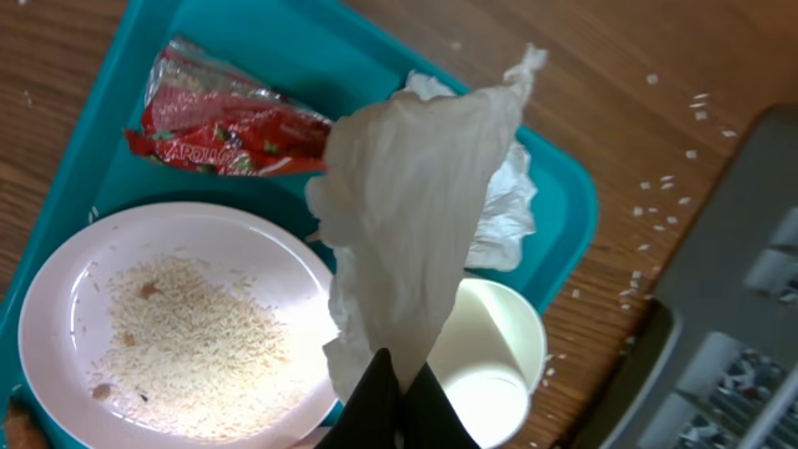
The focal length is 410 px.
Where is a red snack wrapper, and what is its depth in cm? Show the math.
Location: (222, 125)
Edge pixels: (215, 172), (255, 78)
Apparent span = sqrt((255 - 215)^2 + (172 - 78)^2) = 102 px
True span ≈ 5.4 cm
Depth = focal length * true span / apparent span = 410 * 5.4 / 102 = 21.7 cm
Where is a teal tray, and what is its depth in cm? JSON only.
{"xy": [301, 43], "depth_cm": 22.5}
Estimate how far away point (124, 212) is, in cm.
21.3
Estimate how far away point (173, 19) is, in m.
0.21
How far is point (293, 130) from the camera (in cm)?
21.3
